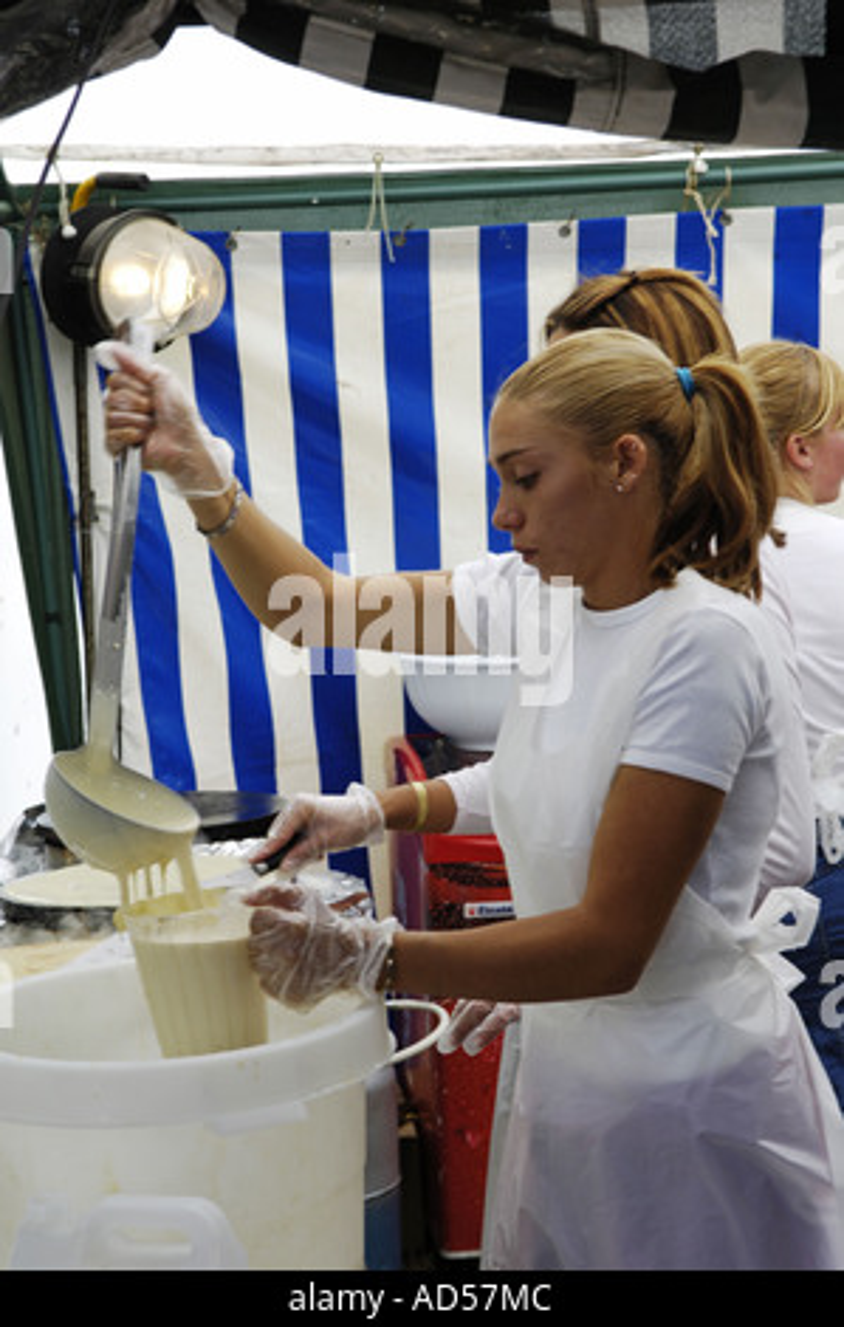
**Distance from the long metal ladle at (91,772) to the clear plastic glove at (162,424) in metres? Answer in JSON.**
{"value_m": 0.32}

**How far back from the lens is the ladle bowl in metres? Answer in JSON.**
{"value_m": 1.80}

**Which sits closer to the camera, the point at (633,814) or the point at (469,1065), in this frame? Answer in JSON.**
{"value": "point at (633,814)"}

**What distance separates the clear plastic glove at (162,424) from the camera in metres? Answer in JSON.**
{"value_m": 1.91}

